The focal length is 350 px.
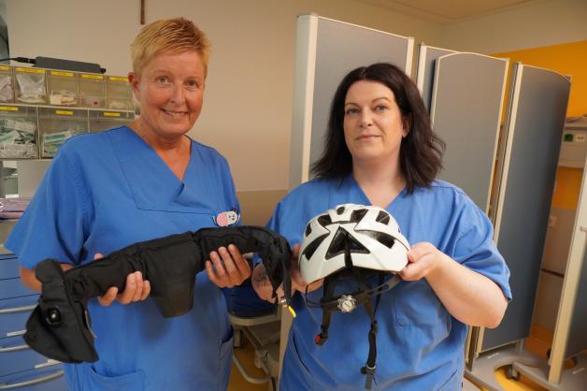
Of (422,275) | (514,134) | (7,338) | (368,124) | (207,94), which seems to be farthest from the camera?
(207,94)

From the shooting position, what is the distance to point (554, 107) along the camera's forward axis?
7.79ft

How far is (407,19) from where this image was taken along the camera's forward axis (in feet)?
12.9

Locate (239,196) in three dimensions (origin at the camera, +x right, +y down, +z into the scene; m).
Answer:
(-0.49, 0.01, 3.24)

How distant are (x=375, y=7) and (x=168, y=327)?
3.74 meters

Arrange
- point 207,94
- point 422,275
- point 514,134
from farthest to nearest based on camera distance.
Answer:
point 207,94
point 514,134
point 422,275

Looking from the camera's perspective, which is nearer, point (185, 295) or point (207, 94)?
point (185, 295)

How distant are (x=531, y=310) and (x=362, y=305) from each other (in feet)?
7.65

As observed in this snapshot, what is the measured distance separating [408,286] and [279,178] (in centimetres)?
252

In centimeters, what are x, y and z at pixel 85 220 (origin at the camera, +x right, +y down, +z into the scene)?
(-56, 7, 95)

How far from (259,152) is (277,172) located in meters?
0.28

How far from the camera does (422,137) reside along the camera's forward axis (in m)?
1.14

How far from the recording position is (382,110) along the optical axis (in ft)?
3.48

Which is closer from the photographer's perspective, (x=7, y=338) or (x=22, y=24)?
(x=7, y=338)

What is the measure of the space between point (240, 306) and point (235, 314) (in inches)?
2.5

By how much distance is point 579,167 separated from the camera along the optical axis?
2859 millimetres

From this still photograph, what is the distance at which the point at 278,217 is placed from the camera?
1196 mm

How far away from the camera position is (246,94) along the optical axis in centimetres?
312

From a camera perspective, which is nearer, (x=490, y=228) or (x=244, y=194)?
(x=490, y=228)

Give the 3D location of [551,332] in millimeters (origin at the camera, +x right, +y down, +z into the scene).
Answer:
(2301, 1224, 3170)

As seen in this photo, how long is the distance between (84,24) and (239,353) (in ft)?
8.59

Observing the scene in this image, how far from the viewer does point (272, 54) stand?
319 cm

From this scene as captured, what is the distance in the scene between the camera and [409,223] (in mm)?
1056
